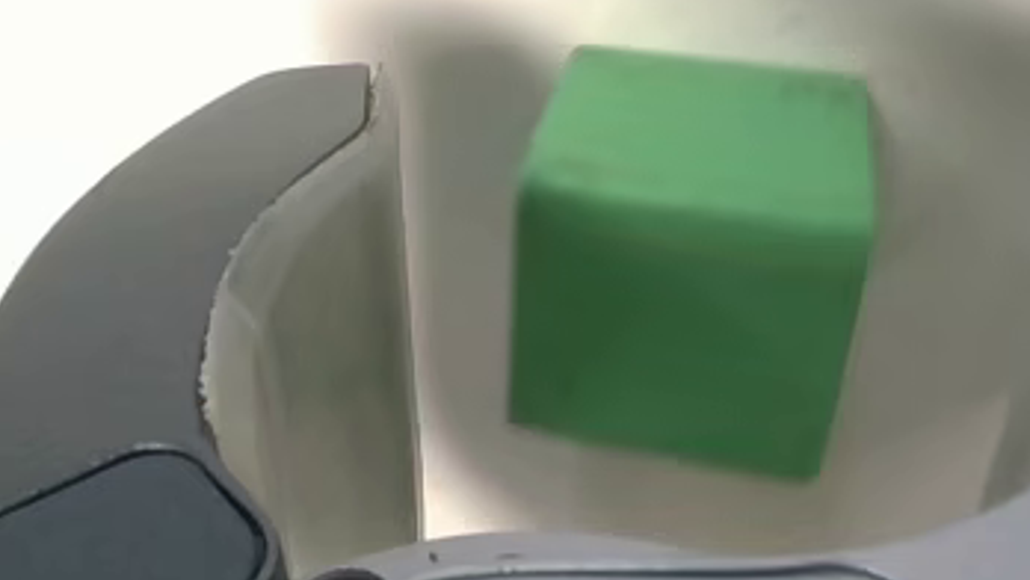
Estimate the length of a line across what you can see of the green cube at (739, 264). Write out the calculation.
Actual size ~ 3.8 cm
Edge pixels: (518, 222), (864, 288)
Apparent size = sqrt((864 - 518)**2 + (288 - 222)**2) = 352 px
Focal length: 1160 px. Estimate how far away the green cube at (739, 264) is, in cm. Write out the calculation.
Distance from the camera = focal length * actual size / apparent size = 1160 * 3.8 / 352 = 12.5 cm
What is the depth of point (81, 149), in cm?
20.9
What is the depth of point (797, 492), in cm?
19.2
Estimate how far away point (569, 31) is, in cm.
16.8
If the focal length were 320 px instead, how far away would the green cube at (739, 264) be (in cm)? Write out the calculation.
Distance from the camera = focal length * actual size / apparent size = 320 * 3.8 / 352 = 3.5 cm
